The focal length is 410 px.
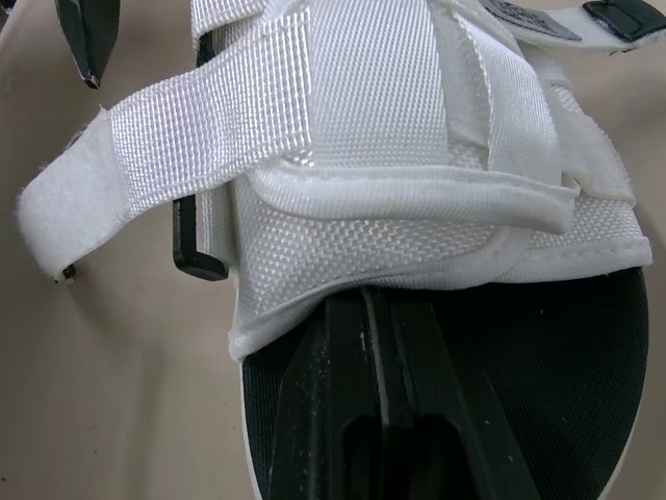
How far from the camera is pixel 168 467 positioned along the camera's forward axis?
10.5 cm

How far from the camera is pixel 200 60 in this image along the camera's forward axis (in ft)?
0.286

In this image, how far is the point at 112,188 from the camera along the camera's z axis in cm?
8.4

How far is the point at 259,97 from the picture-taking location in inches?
2.83

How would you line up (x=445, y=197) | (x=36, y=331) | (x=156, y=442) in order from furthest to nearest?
(x=36, y=331) > (x=156, y=442) > (x=445, y=197)

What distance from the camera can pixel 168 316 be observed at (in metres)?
0.128

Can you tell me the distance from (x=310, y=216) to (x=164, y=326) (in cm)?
8.0

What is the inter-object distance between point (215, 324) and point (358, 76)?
0.085m

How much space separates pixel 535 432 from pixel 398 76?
7.2 cm

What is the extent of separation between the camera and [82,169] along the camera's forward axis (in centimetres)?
8.9

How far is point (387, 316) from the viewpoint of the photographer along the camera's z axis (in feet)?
0.230

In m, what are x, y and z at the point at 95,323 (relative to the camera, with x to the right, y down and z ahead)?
(-0.075, 0.024, 0.131)

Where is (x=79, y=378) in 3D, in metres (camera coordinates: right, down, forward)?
(-0.075, 0.039, 0.122)

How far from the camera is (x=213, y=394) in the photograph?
0.371ft

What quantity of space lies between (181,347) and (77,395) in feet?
0.106

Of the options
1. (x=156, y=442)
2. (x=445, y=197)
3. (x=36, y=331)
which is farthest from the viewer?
(x=36, y=331)

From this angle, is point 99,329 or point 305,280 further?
point 99,329

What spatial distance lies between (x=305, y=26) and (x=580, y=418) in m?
0.091

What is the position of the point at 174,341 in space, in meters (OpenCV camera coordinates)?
(-0.047, 0.028, 0.123)

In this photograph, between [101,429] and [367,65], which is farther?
[101,429]

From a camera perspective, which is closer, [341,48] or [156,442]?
[341,48]

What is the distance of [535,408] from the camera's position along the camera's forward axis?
8.1 centimetres
